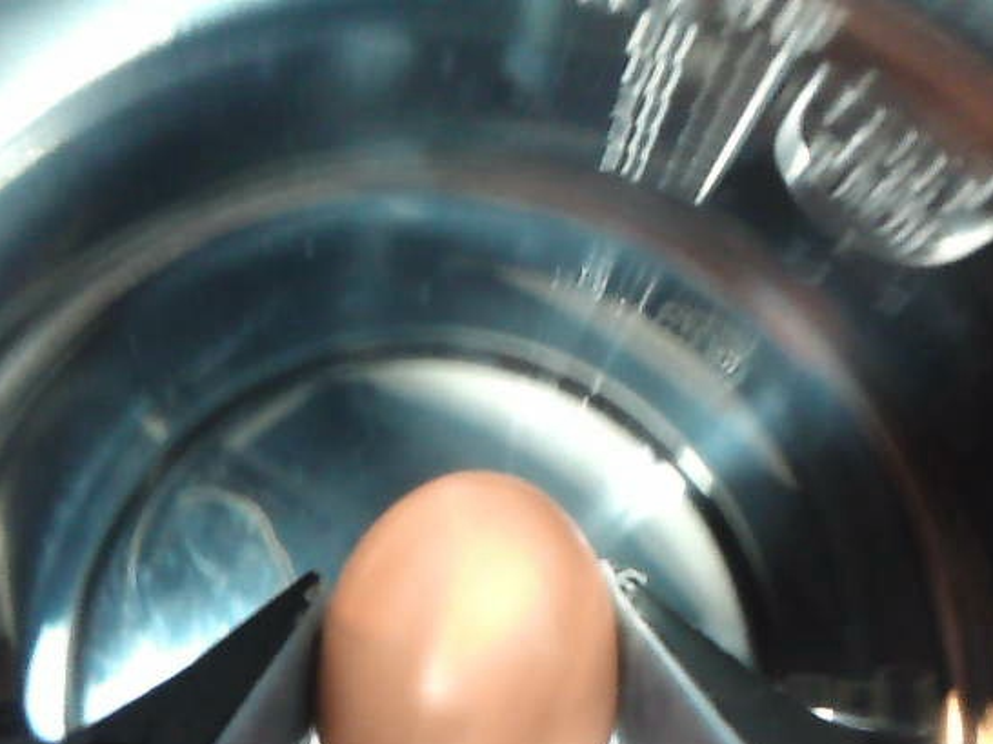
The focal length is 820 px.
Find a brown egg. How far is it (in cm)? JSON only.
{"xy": [468, 644], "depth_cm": 9.5}
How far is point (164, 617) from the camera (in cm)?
16.6
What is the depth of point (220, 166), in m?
0.125
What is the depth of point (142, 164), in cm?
11.8
